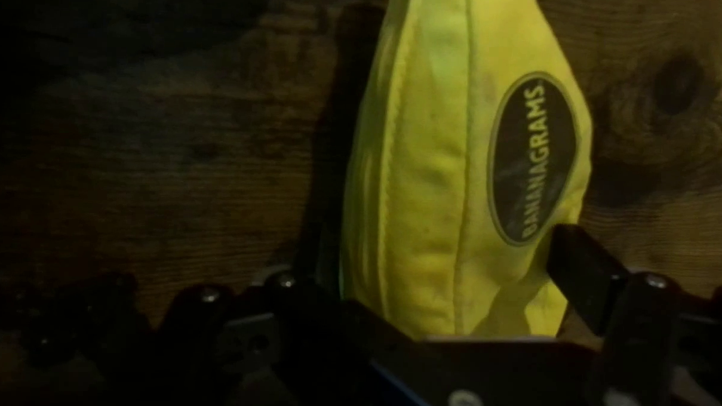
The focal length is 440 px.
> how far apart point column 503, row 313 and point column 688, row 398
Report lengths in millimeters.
189
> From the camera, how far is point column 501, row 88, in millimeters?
119
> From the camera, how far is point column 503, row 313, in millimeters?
153
